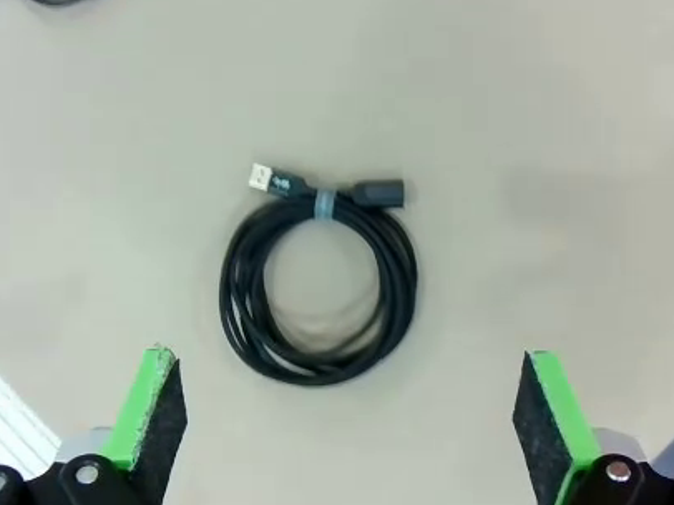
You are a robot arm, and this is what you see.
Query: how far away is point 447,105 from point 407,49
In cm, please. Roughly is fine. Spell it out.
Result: four centimetres
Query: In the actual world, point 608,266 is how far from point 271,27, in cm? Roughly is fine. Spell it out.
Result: twenty-seven centimetres
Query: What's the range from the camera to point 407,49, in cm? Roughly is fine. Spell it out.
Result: thirty-six centimetres
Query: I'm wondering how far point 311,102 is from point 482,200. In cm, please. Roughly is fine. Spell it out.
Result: twelve centimetres
